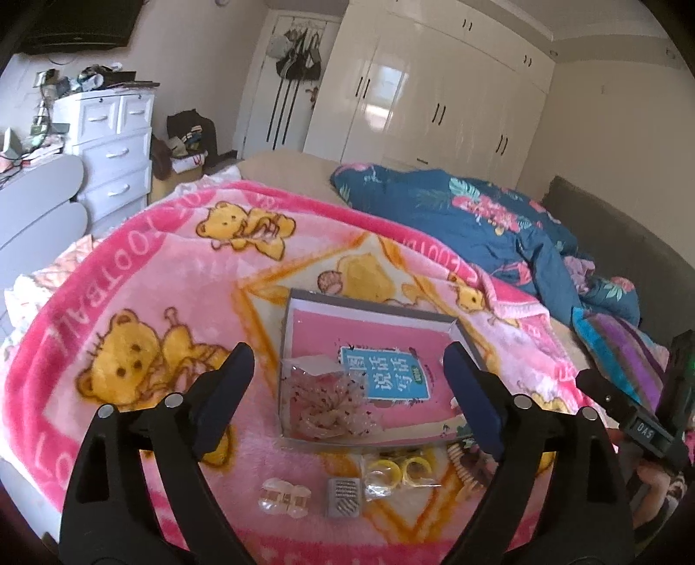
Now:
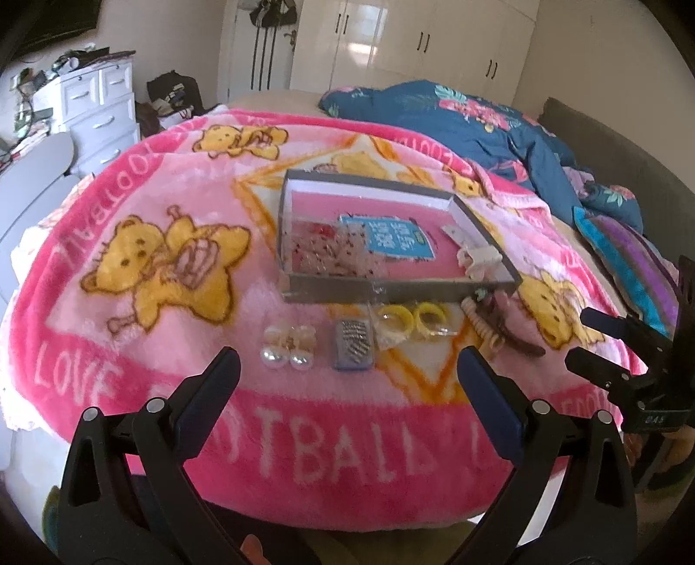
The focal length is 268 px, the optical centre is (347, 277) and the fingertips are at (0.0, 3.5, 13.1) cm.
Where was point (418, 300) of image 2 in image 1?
[407, 452]
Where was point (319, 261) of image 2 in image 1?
[317, 420]
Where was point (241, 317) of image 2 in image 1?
[239, 464]
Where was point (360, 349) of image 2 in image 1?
[349, 507]
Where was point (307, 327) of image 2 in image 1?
[303, 487]
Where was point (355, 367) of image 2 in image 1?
[343, 517]
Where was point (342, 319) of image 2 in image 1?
[336, 477]
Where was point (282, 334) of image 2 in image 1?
[280, 492]
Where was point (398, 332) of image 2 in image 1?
[385, 486]
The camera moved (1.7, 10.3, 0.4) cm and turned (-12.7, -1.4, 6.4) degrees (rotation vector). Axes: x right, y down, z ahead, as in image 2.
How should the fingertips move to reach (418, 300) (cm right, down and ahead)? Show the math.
Match in image 1: (407, 452)
Lens distortion: too large to triangulate
Estimated depth ≈ 27.8 cm
Right of the camera ≈ 7.6 cm
Down from the camera ≈ 2.5 cm
Offset = (right, down, depth) - fingertips = (7.6, 2.5, 27.8) - (0.0, 3.5, 13.1) = (7.6, -1.0, 14.7) cm
If I closed now, would that point be between the fingertips? no
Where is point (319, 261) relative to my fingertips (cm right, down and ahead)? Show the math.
Match in image 1: (317, 420)
Lens distortion: too large to triangulate
Estimated depth ≈ 25.2 cm
Right of the camera = (x - centre x) * depth / focal length = (319 - 347) * 25.2 / 268 = -2.6 cm
Down from the camera = (y - centre y) * depth / focal length = (261 - 277) * 25.2 / 268 = -1.5 cm
Offset = (right, down, depth) - fingertips = (-2.6, -1.5, 25.2) - (0.0, 3.5, 13.1) = (-2.6, -5.0, 12.1) cm
If I closed now, would that point be between the fingertips? no
